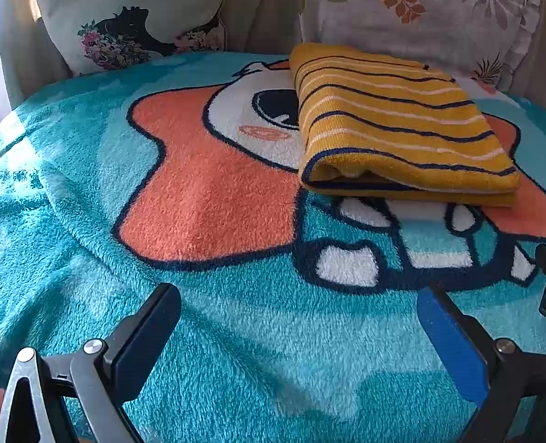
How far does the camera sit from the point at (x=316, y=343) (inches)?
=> 5.5 inches
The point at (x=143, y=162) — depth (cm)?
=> 23.7 centimetres
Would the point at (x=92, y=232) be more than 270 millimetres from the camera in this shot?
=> nope
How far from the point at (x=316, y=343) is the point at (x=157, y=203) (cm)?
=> 15.0 centimetres
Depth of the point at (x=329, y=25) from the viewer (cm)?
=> 36.8 centimetres
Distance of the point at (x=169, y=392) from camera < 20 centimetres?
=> yep
